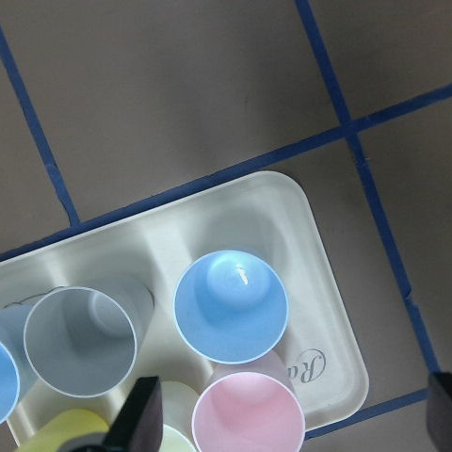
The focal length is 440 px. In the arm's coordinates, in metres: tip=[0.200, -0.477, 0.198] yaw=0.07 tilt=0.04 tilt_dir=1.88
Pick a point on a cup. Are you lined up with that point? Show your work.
Cup: pixel (231, 301)
Where the gripper would land: (279, 298)
Error right in the image ≈ -0.038 m
Error up in the image ≈ -0.019 m
Image right, in the arm's axes = (cos(yaw), sin(yaw)) = (cos(0.07), sin(0.07)) = (0.998, 0.070)
Image up, in the arm's axes = (-sin(yaw), cos(yaw)) = (-0.070, 0.998)
Move = error right × image right + error up × image up = -0.038 × (0.998, 0.070) + (-0.019) × (-0.070, 0.998) = (-0.037, -0.022) m
New position = tip + move = (0.200, -0.477) + (-0.037, -0.022) = (0.163, -0.499) m
Distance to move = √((-0.037)² + (-0.022)²) = 0.043 m
Lined up (within 0.02 m)? 0.043 ≥ 0.02, so no
